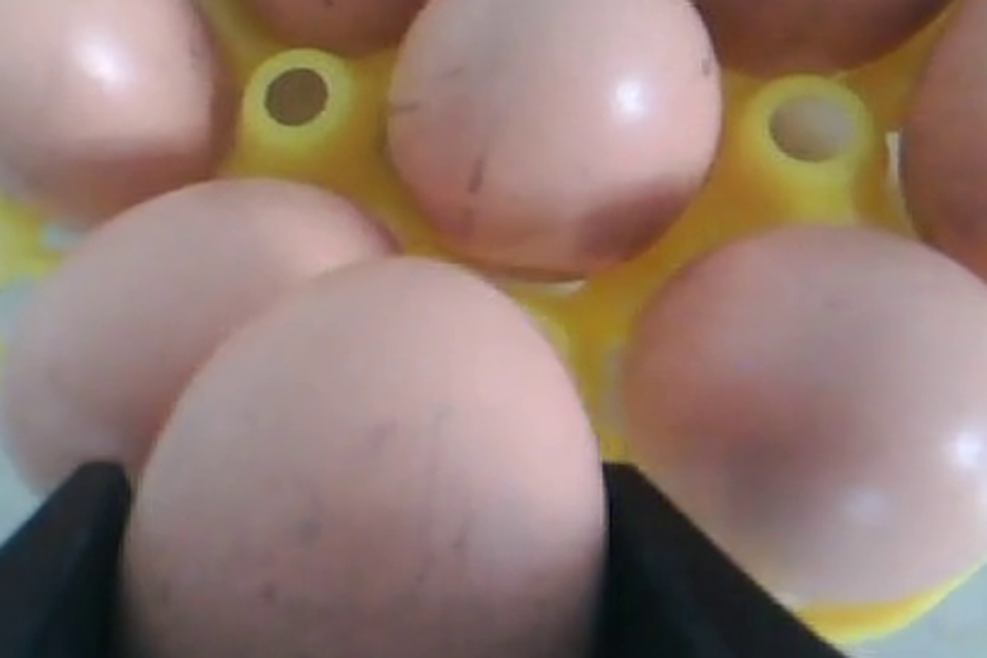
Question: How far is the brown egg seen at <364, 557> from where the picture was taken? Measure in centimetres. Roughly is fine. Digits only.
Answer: 9

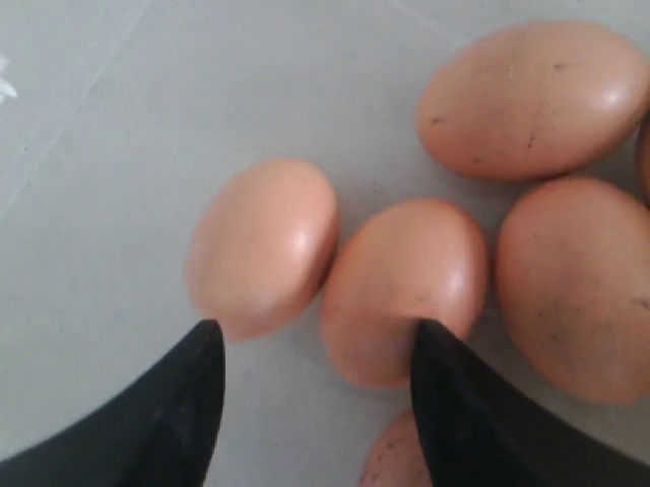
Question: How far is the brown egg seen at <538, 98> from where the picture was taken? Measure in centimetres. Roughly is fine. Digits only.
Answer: 12

